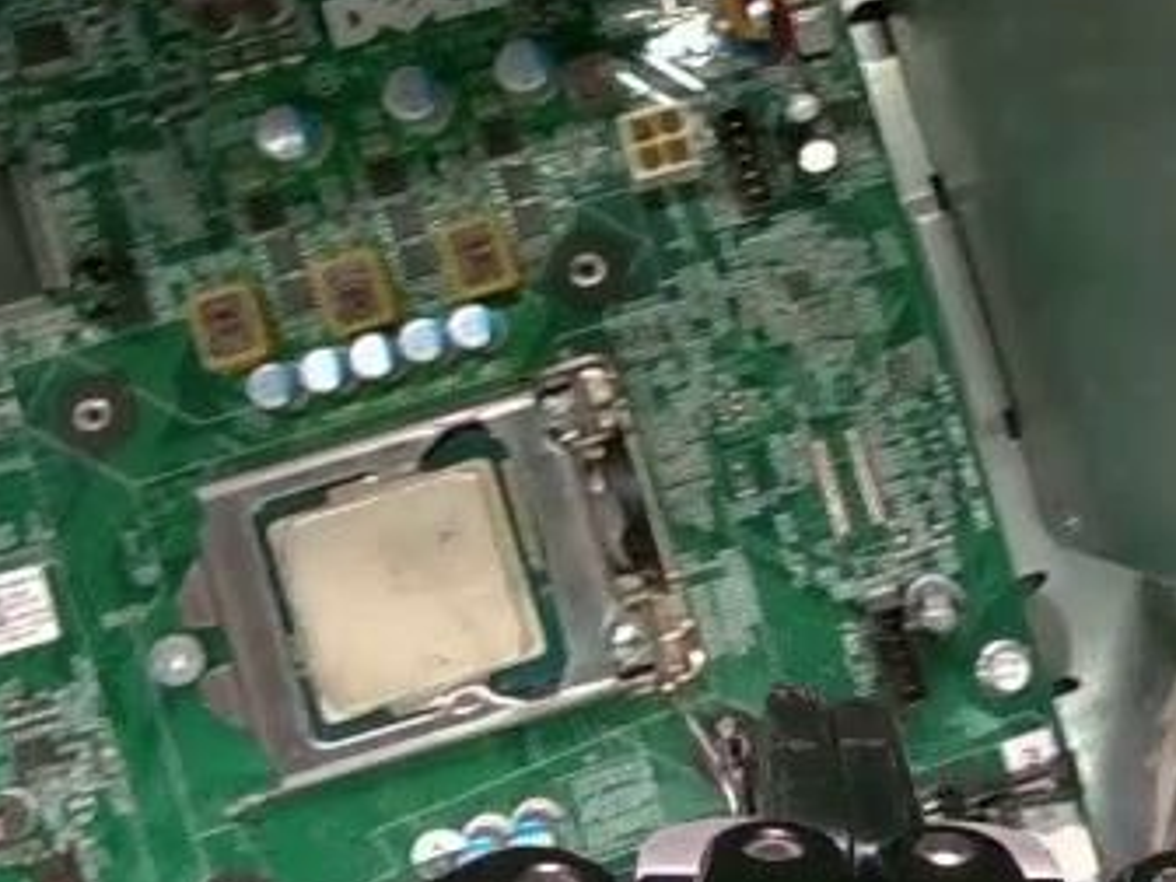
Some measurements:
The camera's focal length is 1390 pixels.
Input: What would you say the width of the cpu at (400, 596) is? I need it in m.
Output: 0.034 m
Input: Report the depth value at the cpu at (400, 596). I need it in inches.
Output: 7.9 in
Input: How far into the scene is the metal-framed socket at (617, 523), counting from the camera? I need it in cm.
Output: 21.0 cm
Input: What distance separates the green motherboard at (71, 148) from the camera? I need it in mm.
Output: 207 mm
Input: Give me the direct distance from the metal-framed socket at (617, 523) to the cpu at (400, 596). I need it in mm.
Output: 33 mm
